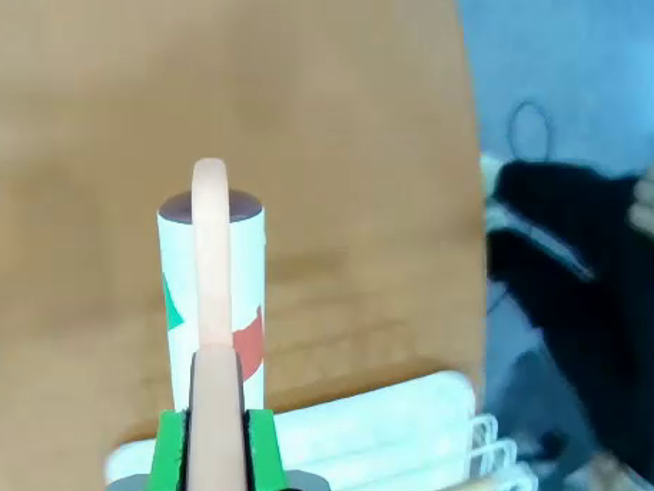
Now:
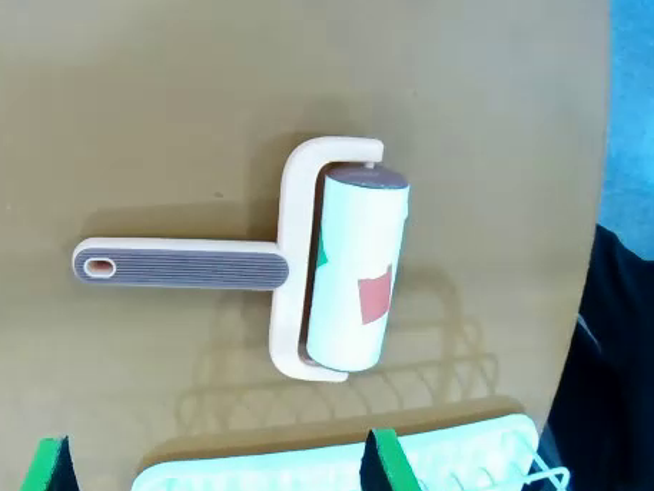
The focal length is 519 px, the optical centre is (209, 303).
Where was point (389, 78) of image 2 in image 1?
[245, 105]
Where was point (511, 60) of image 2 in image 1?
[356, 64]
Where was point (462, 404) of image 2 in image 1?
[384, 368]
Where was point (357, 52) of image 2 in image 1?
[213, 91]
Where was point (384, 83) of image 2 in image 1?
[241, 111]
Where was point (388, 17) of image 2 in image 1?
[235, 57]
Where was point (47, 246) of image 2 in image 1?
[10, 280]
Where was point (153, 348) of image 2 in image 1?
[103, 349]
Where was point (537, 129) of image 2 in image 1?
[395, 117]
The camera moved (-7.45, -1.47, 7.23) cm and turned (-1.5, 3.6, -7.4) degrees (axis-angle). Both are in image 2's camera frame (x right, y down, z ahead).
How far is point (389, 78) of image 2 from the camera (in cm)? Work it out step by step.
Same point in image 1: (245, 105)
Lens distortion: too large to triangulate
Depth by eye ≈ 24.3 cm
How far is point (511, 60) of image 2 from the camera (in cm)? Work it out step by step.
Same point in image 1: (356, 64)
Lens distortion: too large to triangulate
Depth by eye ≈ 23.7 cm
